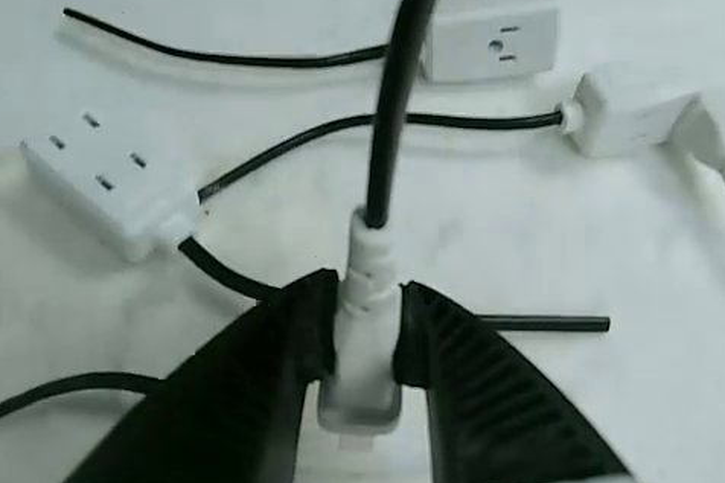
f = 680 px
How much jaw opening does the white plug at (101, 163) require? Round it.
0.03 m
I'd like the distance from the camera to the white plug at (101, 163). Round it.
0.20 m
how big is the white plug at (101, 163) lengthwise
Round it.
0.05 m
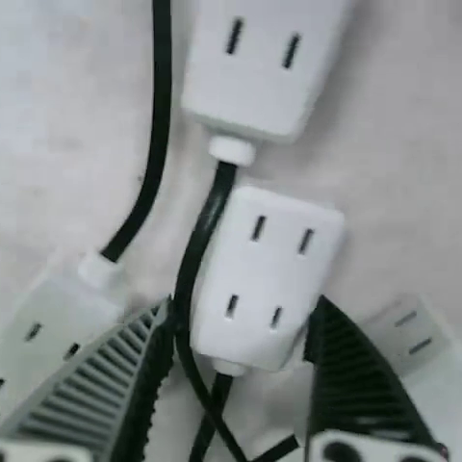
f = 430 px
How much jaw opening does the plug at (276, 244) require? Round it.
0.03 m
I'd like the distance from the camera to the plug at (276, 244). Round it.
0.10 m
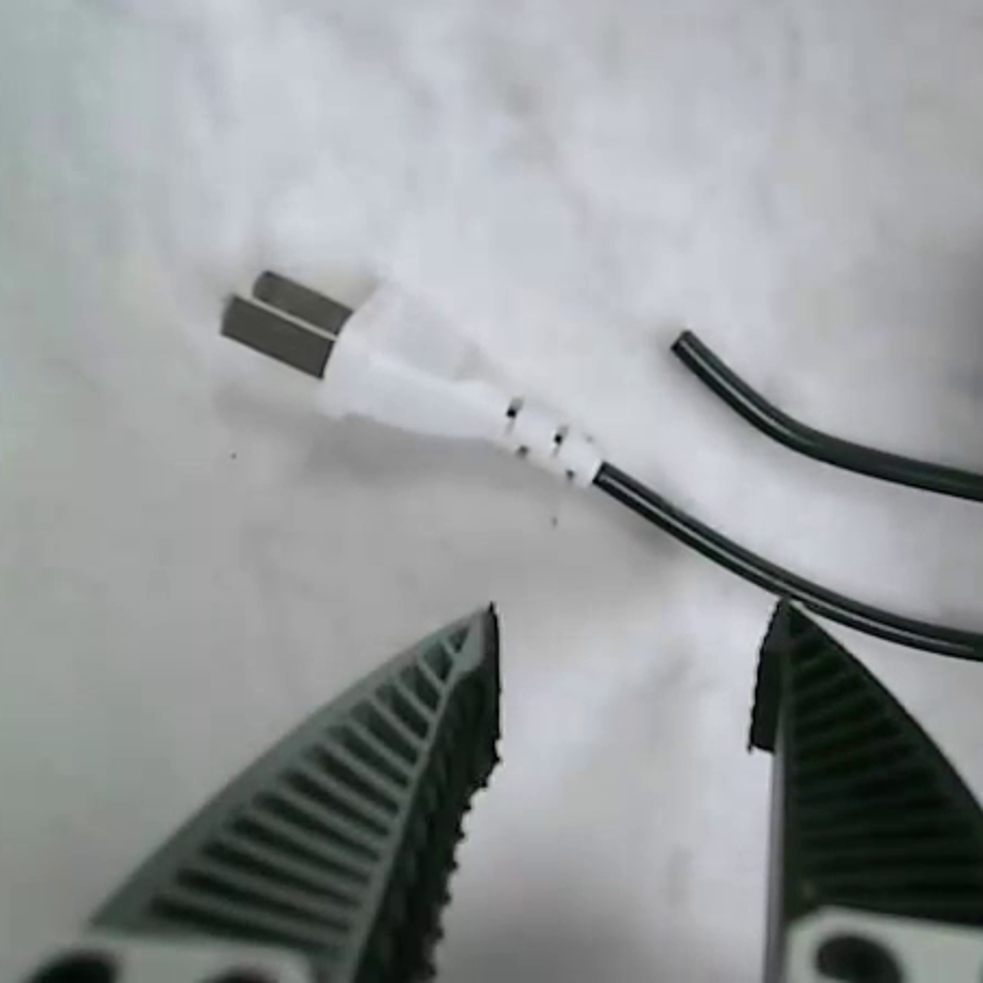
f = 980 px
I'd like the distance from the camera to the small metal connector at (289, 322). Round it.
0.13 m
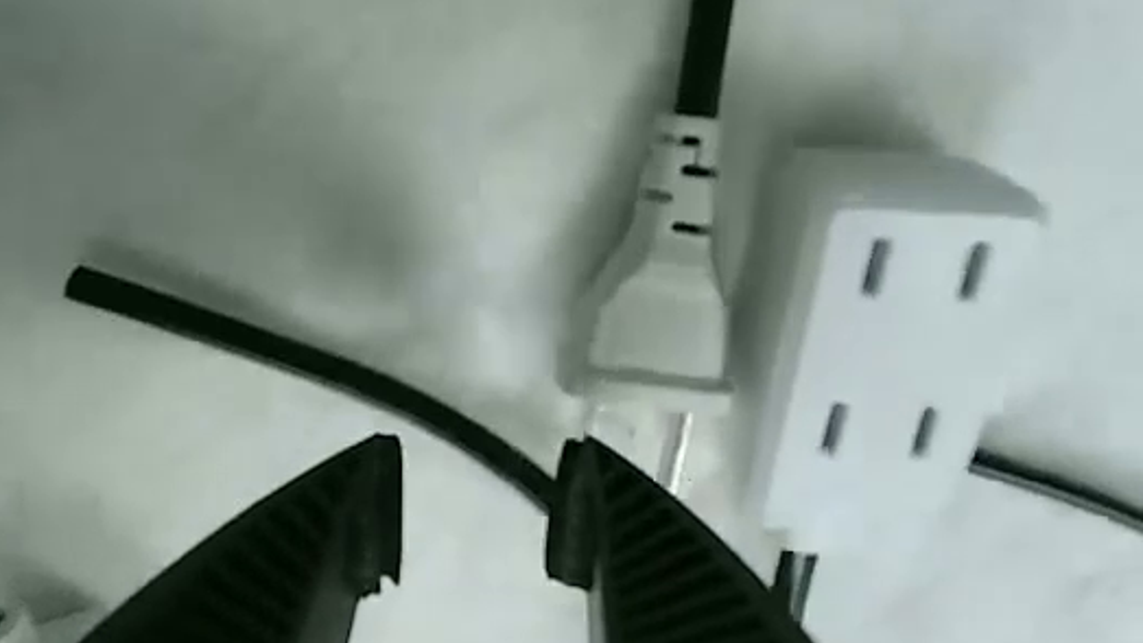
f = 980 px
I'd like the distance from the camera to the white plug at (888, 259). Round it.
0.13 m
